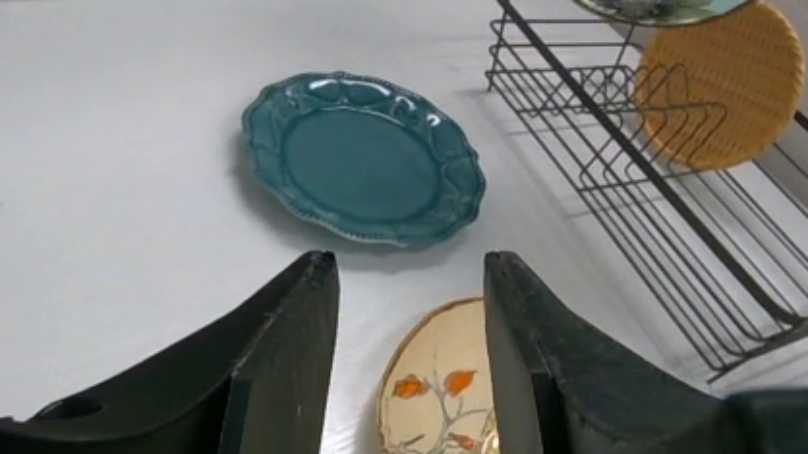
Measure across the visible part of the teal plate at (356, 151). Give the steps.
Actual size ≈ 20.1 cm
Opposite edges: (248, 109), (478, 206)
Apparent size = sqrt((478 - 248)^2 + (206 - 109)^2) = 250 px
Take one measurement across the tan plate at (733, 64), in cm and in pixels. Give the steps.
Actual size ≈ 16.4 cm
Opposite edges: (643, 113), (803, 67)
Apparent size = sqrt((803 - 643)^2 + (113 - 67)^2) = 166 px
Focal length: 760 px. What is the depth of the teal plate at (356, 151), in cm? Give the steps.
Distance from the camera = focal length * actual size / apparent size = 760 * 20.1 / 250 = 61.1 cm
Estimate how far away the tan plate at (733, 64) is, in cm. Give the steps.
Distance from the camera = focal length * actual size / apparent size = 760 * 16.4 / 166 = 75.1 cm
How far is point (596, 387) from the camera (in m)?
0.080
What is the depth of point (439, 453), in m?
0.462
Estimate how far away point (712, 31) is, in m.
0.749
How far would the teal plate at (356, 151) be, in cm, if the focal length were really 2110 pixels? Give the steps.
Distance from the camera = focal length * actual size / apparent size = 2110 * 20.1 / 250 = 169.6 cm
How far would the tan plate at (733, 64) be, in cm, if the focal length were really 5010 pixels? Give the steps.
Distance from the camera = focal length * actual size / apparent size = 5010 * 16.4 / 166 = 495.0 cm
